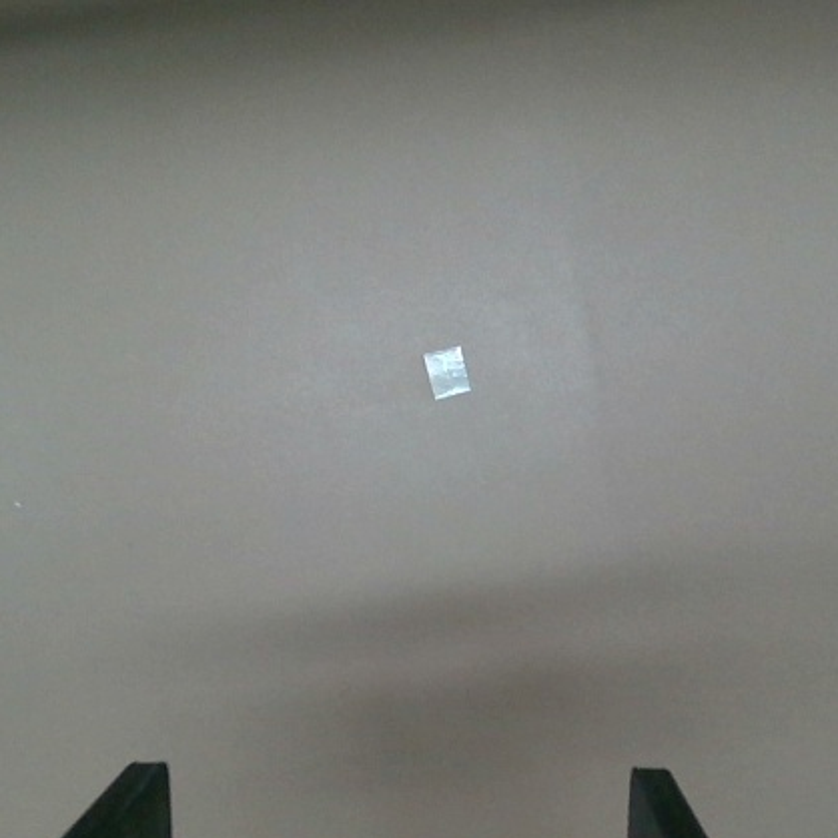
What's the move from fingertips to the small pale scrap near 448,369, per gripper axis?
0.3in to the right, 4.3in up and 13.5in forward, relative to the hand.
